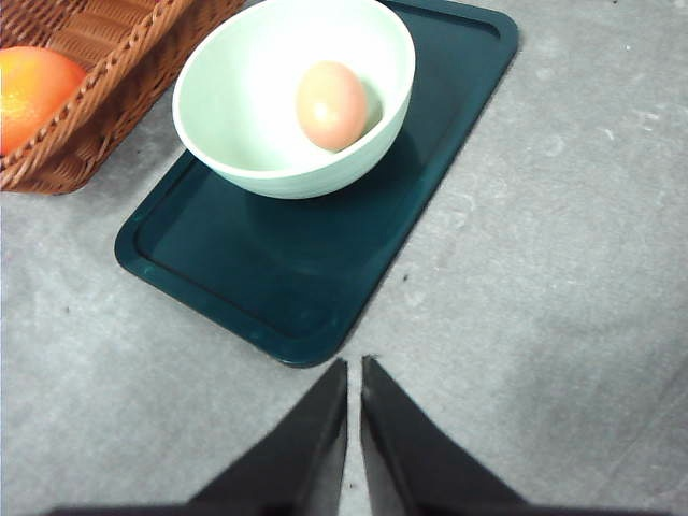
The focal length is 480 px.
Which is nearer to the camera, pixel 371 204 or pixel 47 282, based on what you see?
pixel 371 204

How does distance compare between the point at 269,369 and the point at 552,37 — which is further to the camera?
the point at 552,37

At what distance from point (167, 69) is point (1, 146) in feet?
0.386

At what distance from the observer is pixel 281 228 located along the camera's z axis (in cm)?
29.0

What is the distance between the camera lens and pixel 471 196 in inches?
10.96

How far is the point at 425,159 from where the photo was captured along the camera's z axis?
0.291 metres

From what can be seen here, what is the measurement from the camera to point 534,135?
28.8cm

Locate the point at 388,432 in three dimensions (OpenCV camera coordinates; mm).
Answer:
(6, 31, 86)

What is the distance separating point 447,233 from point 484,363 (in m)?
0.074

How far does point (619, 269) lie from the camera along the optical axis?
245 millimetres

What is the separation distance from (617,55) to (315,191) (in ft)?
0.685

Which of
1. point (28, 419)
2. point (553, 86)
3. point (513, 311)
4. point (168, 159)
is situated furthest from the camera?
point (168, 159)

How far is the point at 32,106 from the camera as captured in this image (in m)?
0.296

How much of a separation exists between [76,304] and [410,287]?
0.200 m

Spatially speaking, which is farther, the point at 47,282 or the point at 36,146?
the point at 47,282

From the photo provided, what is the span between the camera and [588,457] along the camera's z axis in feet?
0.696

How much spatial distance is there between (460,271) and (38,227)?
0.914ft

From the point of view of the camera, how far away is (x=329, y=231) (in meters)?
0.282

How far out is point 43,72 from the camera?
30.3cm

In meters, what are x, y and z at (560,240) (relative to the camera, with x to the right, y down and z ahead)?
(0.109, -0.009, 0.257)

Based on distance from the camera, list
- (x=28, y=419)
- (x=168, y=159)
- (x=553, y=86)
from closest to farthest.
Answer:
(x=28, y=419) → (x=553, y=86) → (x=168, y=159)

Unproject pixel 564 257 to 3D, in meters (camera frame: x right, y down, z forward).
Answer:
(0.109, 0.000, 0.252)

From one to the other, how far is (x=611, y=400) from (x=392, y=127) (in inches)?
6.45
